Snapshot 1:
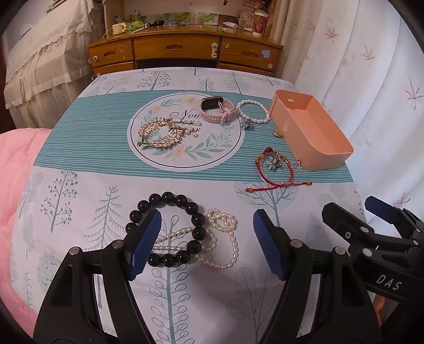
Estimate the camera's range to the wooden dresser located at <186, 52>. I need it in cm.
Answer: 73.7
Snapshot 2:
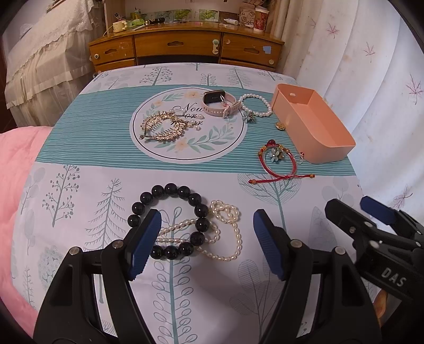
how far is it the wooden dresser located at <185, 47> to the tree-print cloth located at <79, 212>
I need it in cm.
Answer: 91.4
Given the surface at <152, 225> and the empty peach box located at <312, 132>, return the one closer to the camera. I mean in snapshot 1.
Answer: surface at <152, 225>
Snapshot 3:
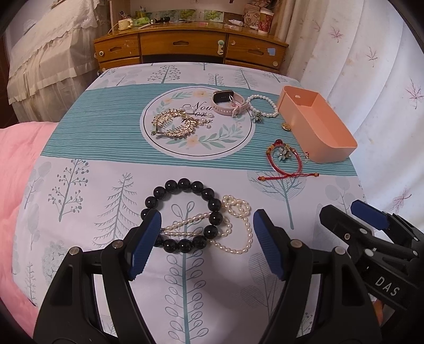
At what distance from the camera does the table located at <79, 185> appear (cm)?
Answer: 18.5
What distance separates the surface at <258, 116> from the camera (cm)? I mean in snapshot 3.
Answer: 27.7
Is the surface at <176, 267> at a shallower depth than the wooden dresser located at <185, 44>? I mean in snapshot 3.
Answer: Yes.
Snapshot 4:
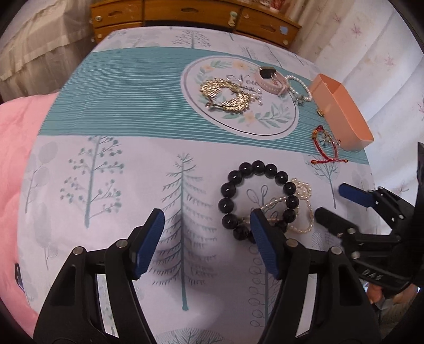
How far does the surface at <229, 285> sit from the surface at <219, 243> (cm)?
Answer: 4.8
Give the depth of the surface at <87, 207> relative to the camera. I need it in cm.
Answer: 13.3
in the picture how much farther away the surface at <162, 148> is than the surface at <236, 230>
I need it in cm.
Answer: 3.0
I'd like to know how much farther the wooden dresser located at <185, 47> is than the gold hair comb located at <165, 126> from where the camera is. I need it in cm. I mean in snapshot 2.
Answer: 46.7
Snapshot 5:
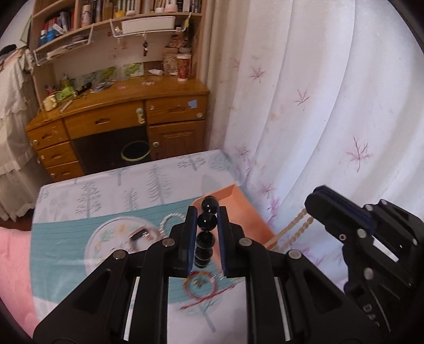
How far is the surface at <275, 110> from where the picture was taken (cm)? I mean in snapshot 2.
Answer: 30.0
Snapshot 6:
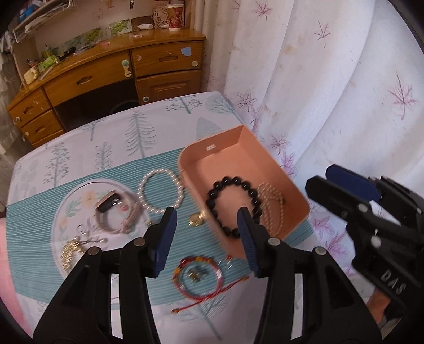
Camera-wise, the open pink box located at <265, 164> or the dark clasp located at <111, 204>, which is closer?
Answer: dark clasp
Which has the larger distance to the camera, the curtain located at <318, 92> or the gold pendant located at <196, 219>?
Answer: curtain
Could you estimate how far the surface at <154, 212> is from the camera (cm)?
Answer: 22.1
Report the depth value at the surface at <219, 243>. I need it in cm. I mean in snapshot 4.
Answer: 14.5
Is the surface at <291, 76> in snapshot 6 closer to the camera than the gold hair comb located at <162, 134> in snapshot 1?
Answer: No.
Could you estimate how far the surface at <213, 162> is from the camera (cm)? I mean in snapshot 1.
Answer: 23.1
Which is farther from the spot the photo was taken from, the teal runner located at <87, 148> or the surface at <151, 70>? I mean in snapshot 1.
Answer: surface at <151, 70>
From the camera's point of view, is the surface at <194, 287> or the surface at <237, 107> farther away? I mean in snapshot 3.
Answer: surface at <237, 107>
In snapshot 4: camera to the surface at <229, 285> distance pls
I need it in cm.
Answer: 12.9
